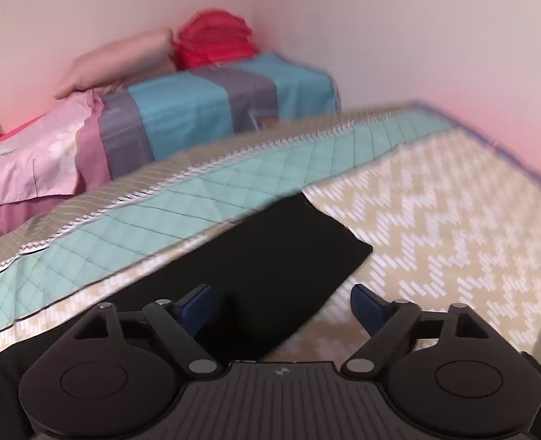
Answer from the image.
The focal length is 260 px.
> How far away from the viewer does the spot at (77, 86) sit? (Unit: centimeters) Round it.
69 cm.
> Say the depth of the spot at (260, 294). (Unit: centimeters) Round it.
18 cm.
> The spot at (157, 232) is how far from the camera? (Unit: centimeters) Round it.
23 cm.
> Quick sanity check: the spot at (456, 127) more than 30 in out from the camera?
No.
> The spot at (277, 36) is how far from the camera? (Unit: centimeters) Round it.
98 cm.
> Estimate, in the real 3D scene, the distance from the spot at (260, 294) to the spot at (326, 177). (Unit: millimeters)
162 mm.
